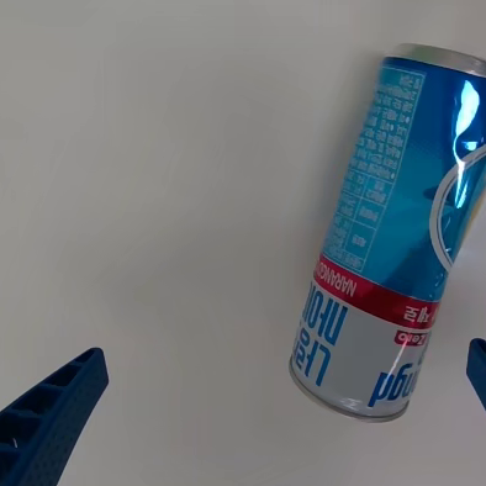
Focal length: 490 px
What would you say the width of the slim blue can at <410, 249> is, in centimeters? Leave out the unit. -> 4.5
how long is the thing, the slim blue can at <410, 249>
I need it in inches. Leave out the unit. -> 5.1
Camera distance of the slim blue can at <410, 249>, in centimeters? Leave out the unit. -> 16.3
